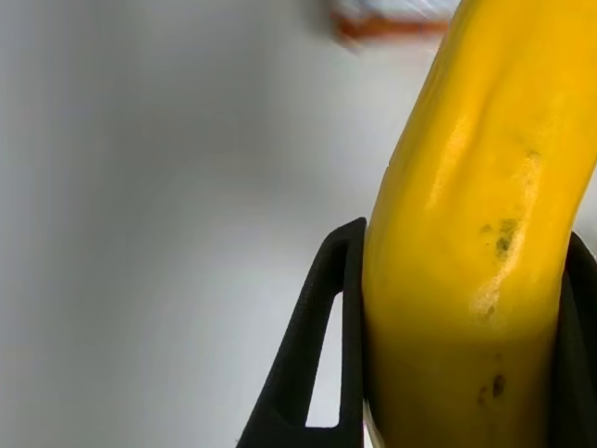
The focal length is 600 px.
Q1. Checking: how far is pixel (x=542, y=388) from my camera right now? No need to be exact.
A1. 0.09 meters

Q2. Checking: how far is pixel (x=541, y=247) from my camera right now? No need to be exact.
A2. 0.08 meters

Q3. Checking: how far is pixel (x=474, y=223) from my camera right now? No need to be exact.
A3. 0.08 meters

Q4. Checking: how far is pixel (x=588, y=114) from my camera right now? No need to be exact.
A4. 0.08 meters

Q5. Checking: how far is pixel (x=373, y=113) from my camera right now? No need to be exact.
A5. 0.31 meters

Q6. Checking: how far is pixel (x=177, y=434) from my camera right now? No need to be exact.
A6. 0.30 meters

